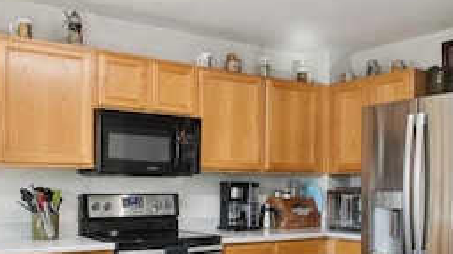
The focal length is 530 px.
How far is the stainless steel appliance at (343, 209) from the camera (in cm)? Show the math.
Opposite edges: (344, 186), (344, 231)
Physical size ≈ 37.9 cm
Apparent size = 231 − 186 = 45 px
Depth = focal length × physical size / apparent size = 530 × 37.9 / 45 = 446.4 cm
